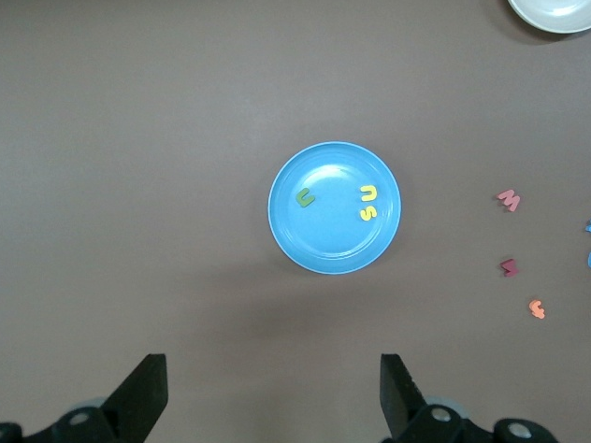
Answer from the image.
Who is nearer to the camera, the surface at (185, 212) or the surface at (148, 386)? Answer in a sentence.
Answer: Depth-wise, of the surface at (185, 212) and the surface at (148, 386), the nearer is the surface at (148, 386).
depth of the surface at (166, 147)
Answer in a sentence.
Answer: The camera is separated from the surface at (166, 147) by 0.544m.
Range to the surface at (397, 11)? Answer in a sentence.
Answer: The camera sees the surface at (397, 11) at a depth of 0.525m.
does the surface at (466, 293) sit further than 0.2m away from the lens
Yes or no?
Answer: Yes.
